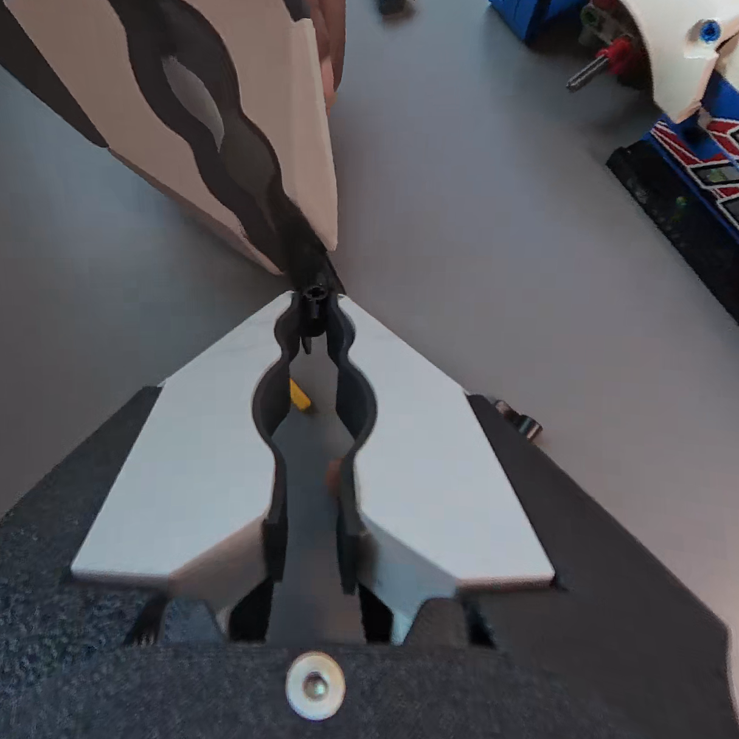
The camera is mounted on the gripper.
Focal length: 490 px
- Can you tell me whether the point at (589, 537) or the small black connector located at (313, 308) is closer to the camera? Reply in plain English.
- The closer one is the point at (589, 537).
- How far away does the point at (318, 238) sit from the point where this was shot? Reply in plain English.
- The camera is 5.9 inches from the point at (318, 238).
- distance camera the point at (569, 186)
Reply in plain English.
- Maybe 6.9 inches.
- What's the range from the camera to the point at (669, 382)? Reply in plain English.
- About 6.4 inches.
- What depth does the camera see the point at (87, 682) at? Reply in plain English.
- Roughly 1.9 inches.
